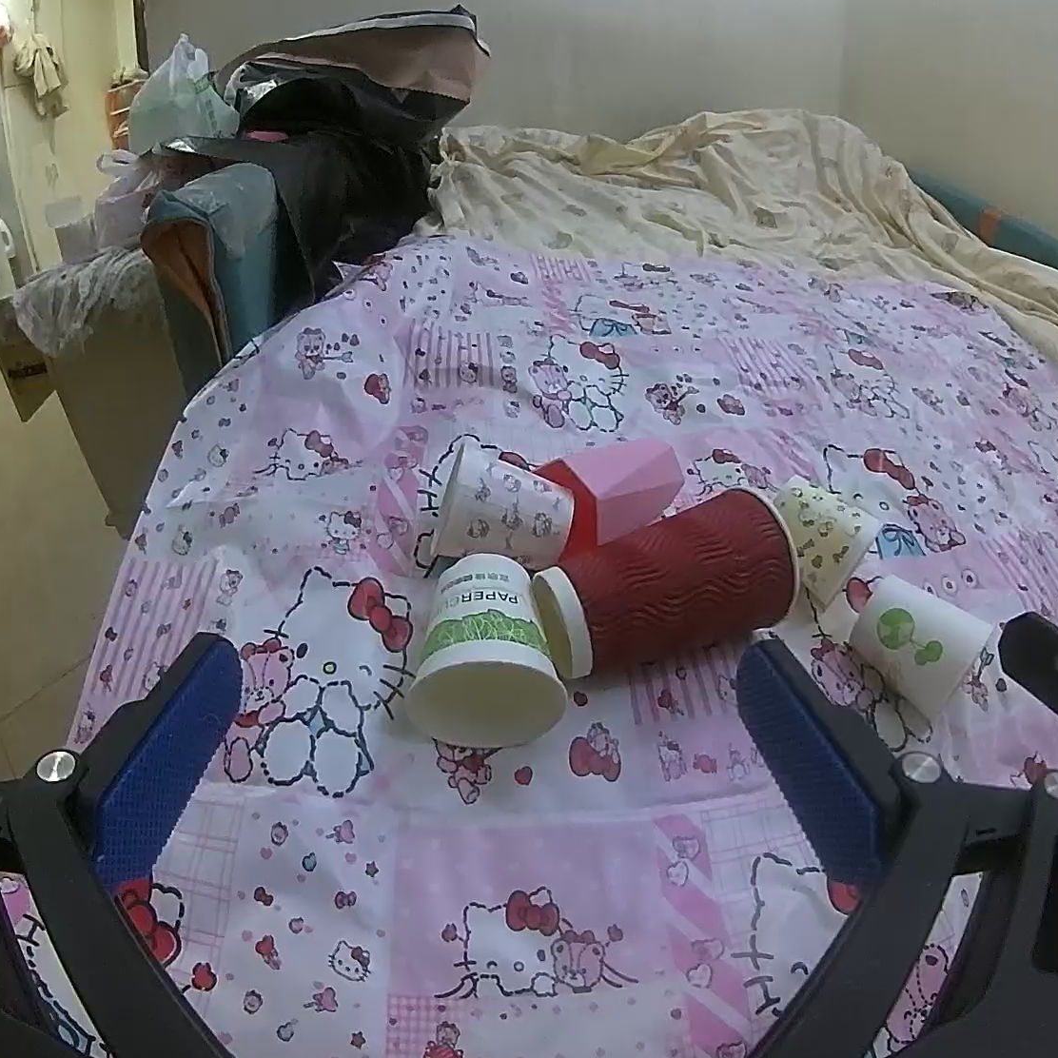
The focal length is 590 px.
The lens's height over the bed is 272mm.
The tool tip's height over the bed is 162mm.
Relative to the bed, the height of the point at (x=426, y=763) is 0mm.
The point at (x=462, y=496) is 58mm above the bed.
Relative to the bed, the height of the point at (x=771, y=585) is 56mm.
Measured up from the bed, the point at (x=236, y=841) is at 16mm.
